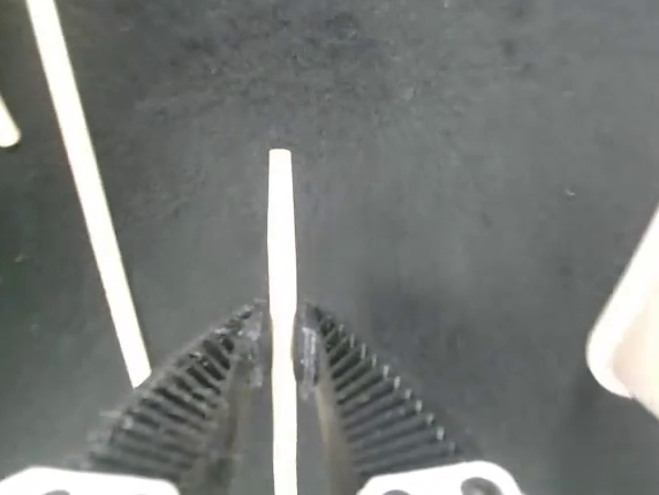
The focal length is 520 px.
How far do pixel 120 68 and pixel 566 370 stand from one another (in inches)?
7.52

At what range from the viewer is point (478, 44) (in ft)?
0.553

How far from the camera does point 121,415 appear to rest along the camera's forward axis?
88 millimetres

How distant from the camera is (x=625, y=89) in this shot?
6.99 inches

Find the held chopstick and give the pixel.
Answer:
[281, 223]

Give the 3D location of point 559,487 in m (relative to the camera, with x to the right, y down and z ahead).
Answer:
(0.097, 0.102, 0.226)

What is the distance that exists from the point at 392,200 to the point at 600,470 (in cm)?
15.1

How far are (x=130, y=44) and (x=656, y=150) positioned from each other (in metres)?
0.177

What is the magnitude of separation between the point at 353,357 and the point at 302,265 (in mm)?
76

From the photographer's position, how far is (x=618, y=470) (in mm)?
223

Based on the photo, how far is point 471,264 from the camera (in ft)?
0.616

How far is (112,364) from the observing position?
18.3 cm

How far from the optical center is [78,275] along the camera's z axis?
0.173 metres

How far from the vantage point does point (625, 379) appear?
0.201 metres

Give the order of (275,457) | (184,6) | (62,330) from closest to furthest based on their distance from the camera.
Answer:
1. (184,6)
2. (62,330)
3. (275,457)

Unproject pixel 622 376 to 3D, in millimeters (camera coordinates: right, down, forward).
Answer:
(110, 49, 202)

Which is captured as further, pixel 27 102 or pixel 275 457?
pixel 275 457

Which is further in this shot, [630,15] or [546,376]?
[546,376]

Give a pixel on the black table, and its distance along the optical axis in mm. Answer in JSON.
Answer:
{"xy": [445, 119], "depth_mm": 174}
